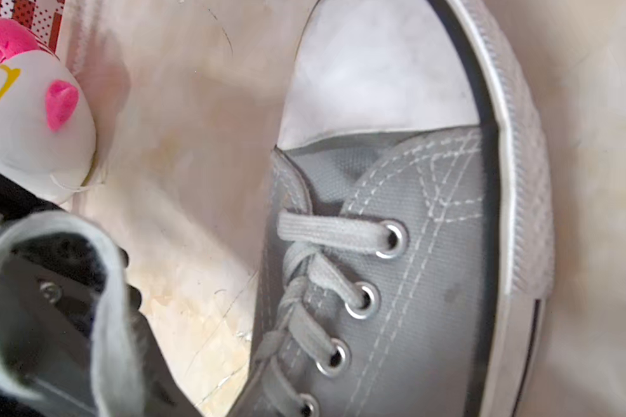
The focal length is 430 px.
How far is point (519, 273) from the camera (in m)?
0.101
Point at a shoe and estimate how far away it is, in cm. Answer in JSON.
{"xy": [402, 289], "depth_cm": 10.7}
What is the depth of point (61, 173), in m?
0.356
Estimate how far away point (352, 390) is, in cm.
11.1
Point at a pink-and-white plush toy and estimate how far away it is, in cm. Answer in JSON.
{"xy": [30, 107], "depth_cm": 33.1}
